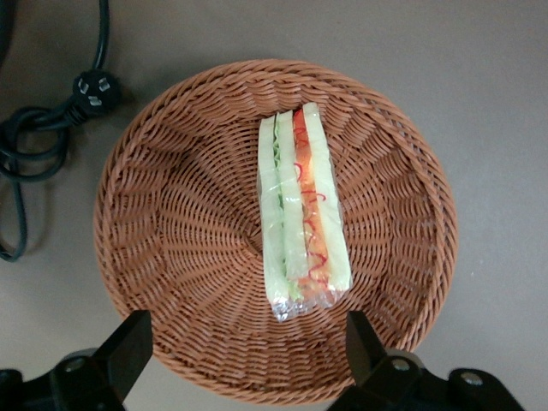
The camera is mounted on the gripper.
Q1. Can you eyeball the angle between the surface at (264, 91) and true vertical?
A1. 32°.

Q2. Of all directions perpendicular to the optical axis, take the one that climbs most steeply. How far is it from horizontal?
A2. 14°.

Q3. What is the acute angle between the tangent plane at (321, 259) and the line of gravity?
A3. 47°.

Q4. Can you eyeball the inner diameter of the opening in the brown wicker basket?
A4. 27.3 centimeters.

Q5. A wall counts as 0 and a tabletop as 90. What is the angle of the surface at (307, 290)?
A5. 84°.

